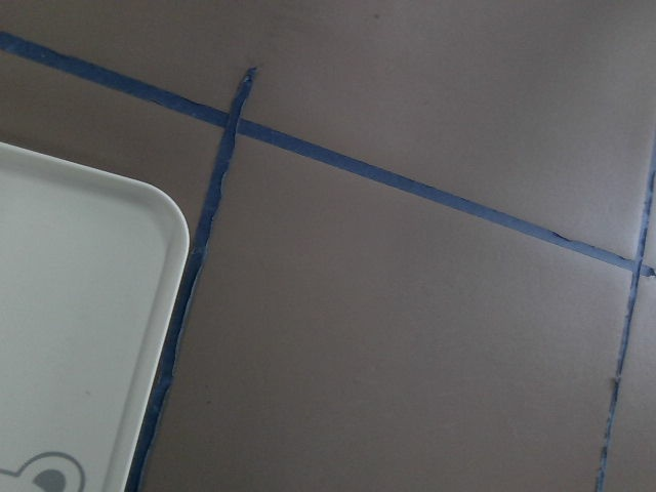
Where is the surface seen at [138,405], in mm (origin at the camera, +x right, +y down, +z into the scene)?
(-110, 91, 277)

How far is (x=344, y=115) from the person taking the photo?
1.098 feet

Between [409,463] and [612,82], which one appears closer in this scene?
[409,463]

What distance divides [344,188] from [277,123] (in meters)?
0.06

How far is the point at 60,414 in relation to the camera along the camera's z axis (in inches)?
10.38

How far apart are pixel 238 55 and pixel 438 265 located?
0.21 meters

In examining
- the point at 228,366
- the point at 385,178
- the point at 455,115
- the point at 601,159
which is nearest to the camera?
the point at 228,366

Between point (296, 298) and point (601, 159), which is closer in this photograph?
point (296, 298)

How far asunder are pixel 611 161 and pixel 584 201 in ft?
0.17

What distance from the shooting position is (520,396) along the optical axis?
397 millimetres

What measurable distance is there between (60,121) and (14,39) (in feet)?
0.16

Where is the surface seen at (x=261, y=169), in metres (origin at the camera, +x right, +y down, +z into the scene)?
(-0.043, -0.052, 0.311)

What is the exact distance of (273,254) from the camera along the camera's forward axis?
1.030 feet

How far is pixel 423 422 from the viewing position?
0.36 m

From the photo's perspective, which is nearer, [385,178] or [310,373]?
[310,373]

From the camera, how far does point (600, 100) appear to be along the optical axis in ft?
1.43

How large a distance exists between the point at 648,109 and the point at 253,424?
0.47 m

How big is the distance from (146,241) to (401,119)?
19.9 cm

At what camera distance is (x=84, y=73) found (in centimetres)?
27.1

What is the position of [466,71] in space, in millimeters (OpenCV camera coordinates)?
(109, -140, 377)

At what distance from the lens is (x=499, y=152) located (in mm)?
389

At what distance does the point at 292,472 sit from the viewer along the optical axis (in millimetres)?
319

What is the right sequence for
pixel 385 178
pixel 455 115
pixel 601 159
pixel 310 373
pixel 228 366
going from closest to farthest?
pixel 228 366, pixel 310 373, pixel 385 178, pixel 455 115, pixel 601 159
